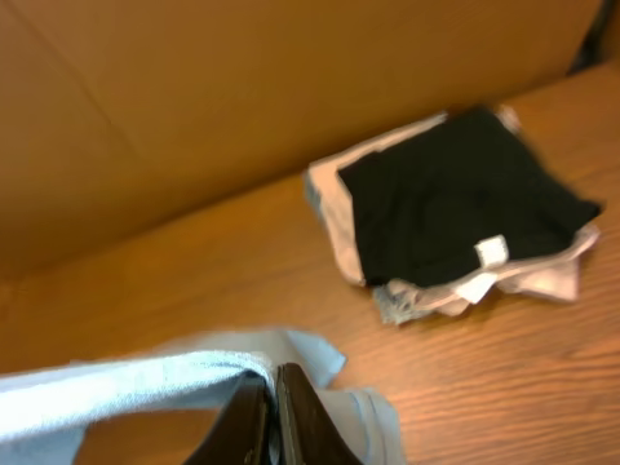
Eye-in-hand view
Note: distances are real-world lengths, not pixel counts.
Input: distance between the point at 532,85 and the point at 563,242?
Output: about 36.3 centimetres
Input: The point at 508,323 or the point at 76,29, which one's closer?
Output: the point at 76,29
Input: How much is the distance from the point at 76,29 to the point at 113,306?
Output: about 44.7 centimetres
